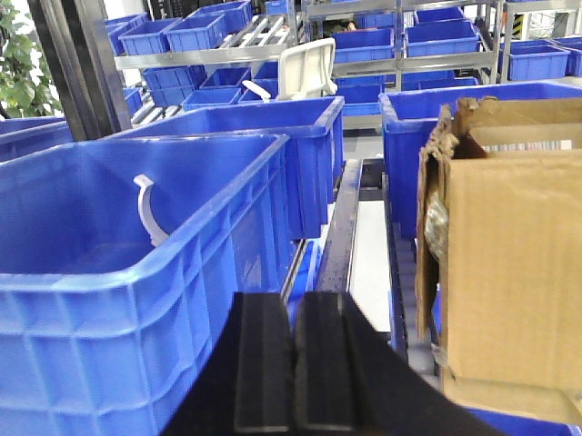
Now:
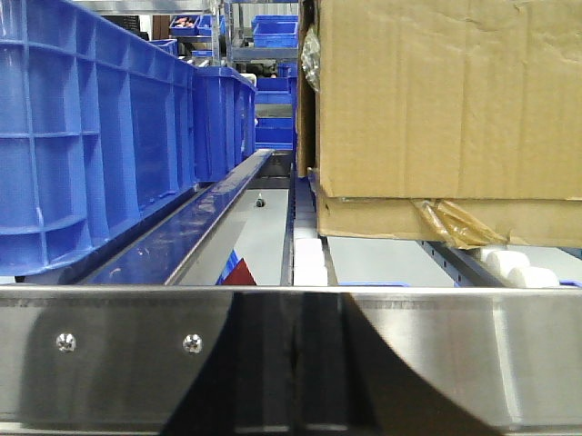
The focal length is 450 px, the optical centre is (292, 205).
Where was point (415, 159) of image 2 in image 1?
[568, 350]
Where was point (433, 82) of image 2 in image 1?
out of view
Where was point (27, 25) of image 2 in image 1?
[137, 309]
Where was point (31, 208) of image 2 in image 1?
out of view
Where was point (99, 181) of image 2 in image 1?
hidden
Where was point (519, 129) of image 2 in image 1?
out of view
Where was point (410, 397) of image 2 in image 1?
on the gripper
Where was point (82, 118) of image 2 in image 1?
[193, 336]
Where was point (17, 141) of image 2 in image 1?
[136, 406]
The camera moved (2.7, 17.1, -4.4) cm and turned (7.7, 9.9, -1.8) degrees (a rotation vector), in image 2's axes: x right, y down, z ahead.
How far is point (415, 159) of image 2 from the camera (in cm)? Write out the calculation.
In image 1: (568, 350)
Lens distortion: small
With the camera's turn undone = (568, 350) rotated by (-7.7, -9.9, 1.8) degrees = (476, 412)
Disparity in y = 412 - 159 = 253 px
Pixels from centre = 412 - 205 = 207 px
Depth = (focal length × move down - pixels from centre × move ahead) / disparity = (450 × 17.1 - 207 × (-4.4)) / 253 = (7695 - (-910.8)) / 253 = 8605.8 / 253 = 34.0 cm
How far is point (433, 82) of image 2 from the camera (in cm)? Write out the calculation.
In image 1: out of view, so can't triangulate
Depth ≈ 33.2 cm
